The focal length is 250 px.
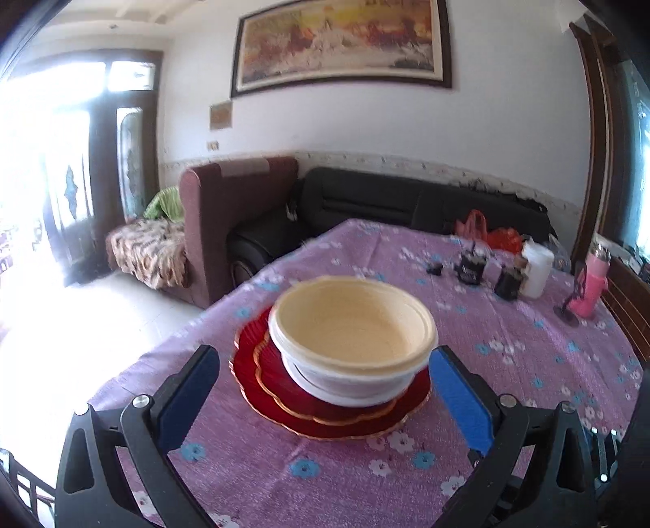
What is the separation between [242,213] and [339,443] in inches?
57.21

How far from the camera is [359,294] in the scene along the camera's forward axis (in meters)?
0.276

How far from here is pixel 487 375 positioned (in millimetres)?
254

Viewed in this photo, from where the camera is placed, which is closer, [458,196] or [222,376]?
[222,376]

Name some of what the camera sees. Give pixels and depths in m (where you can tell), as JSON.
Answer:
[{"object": "maroon armchair", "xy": [228, 210], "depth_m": 1.330}, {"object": "cream bowl", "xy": [350, 325], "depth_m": 0.266}, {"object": "white bowl", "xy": [349, 385]}]

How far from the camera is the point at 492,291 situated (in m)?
0.441

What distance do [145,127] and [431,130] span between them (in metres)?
3.118

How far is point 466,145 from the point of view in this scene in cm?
135.3

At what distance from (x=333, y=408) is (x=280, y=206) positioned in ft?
5.565

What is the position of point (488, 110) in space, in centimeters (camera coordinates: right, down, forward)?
(113.4, -113.3, 116.8)

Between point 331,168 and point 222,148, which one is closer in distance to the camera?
point 331,168

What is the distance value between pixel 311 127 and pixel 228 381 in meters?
1.961

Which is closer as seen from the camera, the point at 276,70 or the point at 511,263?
the point at 511,263

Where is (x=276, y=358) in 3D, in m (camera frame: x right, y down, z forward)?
(-0.051, 0.089, 0.250)

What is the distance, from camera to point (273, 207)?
1690 millimetres

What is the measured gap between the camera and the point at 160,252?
4.724 feet

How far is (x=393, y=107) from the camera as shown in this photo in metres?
1.437

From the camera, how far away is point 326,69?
145.5cm
